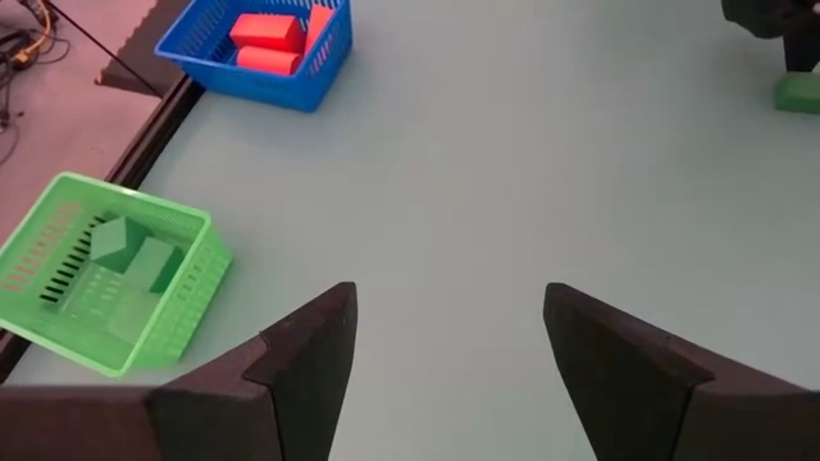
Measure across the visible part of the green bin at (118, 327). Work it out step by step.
True size ≈ 15.5 cm
Opposite edges: (15, 230), (202, 314)
Apparent size = sqrt((202 - 15)^2 + (314 - 230)^2) = 205 px
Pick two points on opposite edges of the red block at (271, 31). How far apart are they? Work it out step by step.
True size ≈ 6.8 cm
Opposite edges: (233, 28), (304, 35)
Apparent size = sqrt((304 - 233)^2 + (35 - 28)^2) = 71 px
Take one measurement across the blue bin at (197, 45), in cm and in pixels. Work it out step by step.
True size ≈ 16.4 cm
Opposite edges: (159, 55), (346, 55)
Apparent size = 346 - 159 = 187 px
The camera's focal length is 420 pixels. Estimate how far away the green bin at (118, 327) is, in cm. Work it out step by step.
Depth = focal length * true size / apparent size = 420 * 15.5 / 205 = 31.8 cm
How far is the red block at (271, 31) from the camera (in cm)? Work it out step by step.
Depth = focal length * true size / apparent size = 420 * 6.8 / 71 = 40.2 cm
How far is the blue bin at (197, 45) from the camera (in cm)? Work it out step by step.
Depth = focal length * true size / apparent size = 420 * 16.4 / 187 = 36.8 cm
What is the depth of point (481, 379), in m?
0.267
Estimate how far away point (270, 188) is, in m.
0.356
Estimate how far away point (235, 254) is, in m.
0.336
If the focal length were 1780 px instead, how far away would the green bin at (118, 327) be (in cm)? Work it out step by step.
Depth = focal length * true size / apparent size = 1780 * 15.5 / 205 = 134.6 cm
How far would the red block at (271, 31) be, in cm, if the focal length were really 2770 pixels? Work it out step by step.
Depth = focal length * true size / apparent size = 2770 * 6.8 / 71 = 265.3 cm
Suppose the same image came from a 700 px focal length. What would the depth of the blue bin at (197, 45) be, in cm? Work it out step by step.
Depth = focal length * true size / apparent size = 700 * 16.4 / 187 = 61.4 cm
